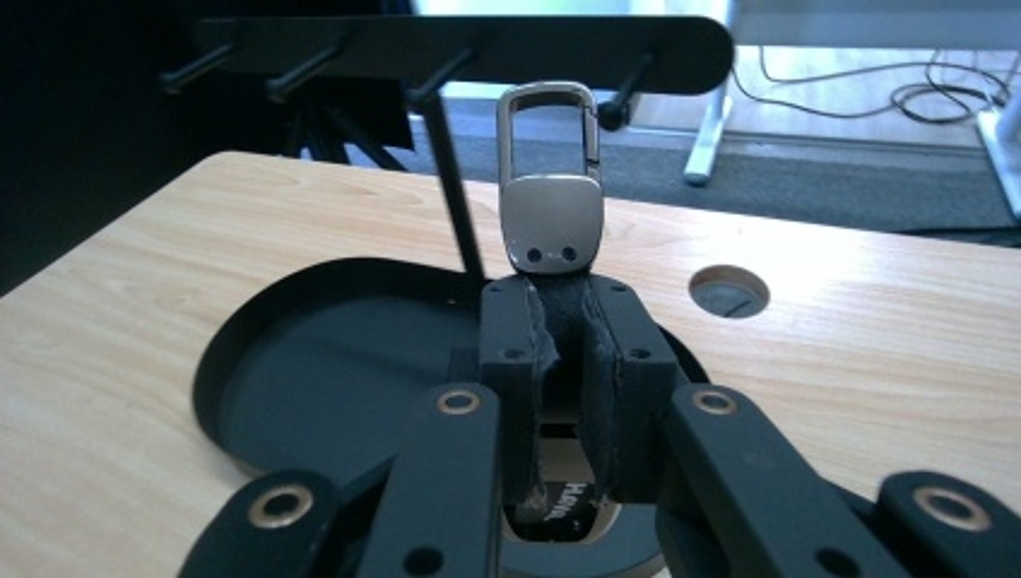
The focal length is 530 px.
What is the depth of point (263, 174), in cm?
52.9
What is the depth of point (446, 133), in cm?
24.1
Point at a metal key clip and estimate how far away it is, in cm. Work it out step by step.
Pixel: (550, 203)
Edge pixels: (548, 82), (553, 272)
Span in pixels = sqrt((553 - 548)^2 + (272 - 82)^2) = 190 px
Real span ≈ 4.5 cm
Distance = focal length * real span / span in pixels = 530 * 4.5 / 190 = 12.6 cm
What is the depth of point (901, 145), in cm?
155.3
